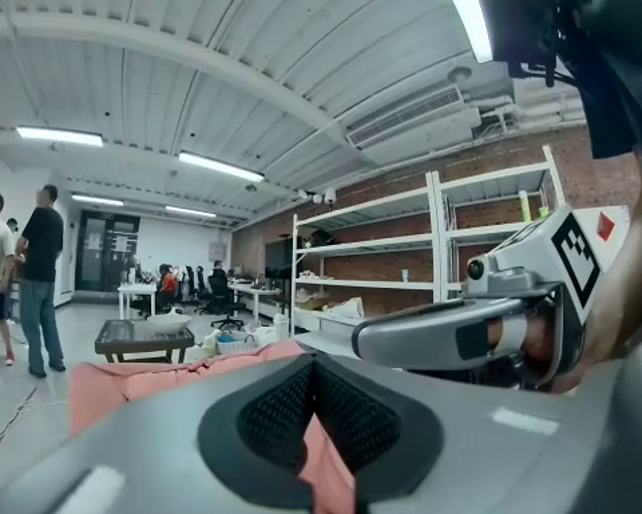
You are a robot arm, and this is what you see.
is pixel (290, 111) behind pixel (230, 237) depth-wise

No.

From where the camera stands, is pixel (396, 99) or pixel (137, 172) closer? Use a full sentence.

Between pixel (396, 99) and pixel (137, 172), the one that comes first in depth is pixel (396, 99).

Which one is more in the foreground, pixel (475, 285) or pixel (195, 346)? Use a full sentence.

Between pixel (475, 285) and pixel (195, 346), the one more in the foreground is pixel (475, 285).

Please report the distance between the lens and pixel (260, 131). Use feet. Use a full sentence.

In camera coordinates, pixel (260, 131) has a depth of 7.6 ft.

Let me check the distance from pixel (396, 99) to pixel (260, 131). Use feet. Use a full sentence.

The estimated distance from pixel (260, 131) to pixel (396, 99) is 5.6 ft.

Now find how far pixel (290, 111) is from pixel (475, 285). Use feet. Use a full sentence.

Pixel (475, 285) and pixel (290, 111) are 7.5 ft apart.

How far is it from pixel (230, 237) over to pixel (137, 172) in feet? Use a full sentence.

The real-world distance between pixel (230, 237) and pixel (137, 172) is approximately 11.4 ft.

